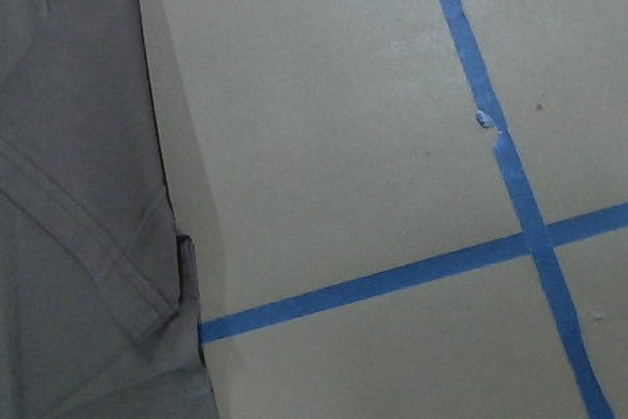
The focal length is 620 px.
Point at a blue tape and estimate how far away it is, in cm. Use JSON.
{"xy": [508, 248], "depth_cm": 28.1}
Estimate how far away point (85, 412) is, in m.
0.30
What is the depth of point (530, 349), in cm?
26.9
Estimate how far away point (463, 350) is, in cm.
27.5
